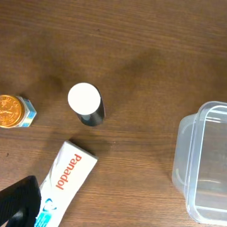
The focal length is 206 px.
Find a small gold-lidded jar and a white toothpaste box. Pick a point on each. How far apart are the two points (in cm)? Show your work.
Small gold-lidded jar: pixel (10, 111), depth: about 24.0 cm
White toothpaste box: pixel (64, 183), depth: about 26.1 cm
Difference in the image plane: about 10.7 cm
Depth difference = 26.1 - 24.0 = 2.1 cm
Straight-line distance = sqrt(difference in the image plane^2 + depth difference^2) = sqrt(10.7^2 + 2.1^2) = 10.9 cm
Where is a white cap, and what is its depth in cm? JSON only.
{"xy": [85, 104], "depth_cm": 19.7}
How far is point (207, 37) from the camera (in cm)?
34.1
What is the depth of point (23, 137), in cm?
28.8
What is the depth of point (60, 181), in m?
0.26
